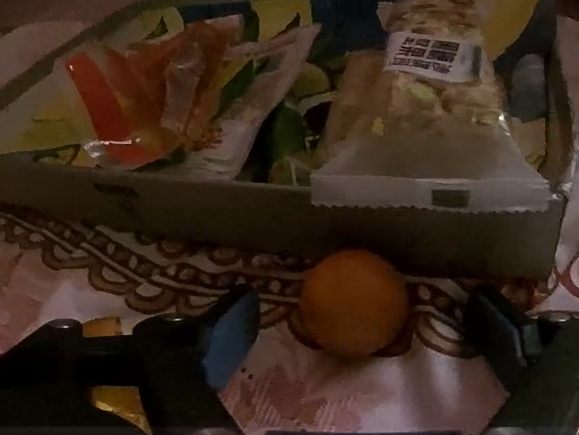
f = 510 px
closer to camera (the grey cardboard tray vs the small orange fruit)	the small orange fruit
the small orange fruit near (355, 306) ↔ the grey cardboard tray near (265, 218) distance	5 cm
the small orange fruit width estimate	3 cm
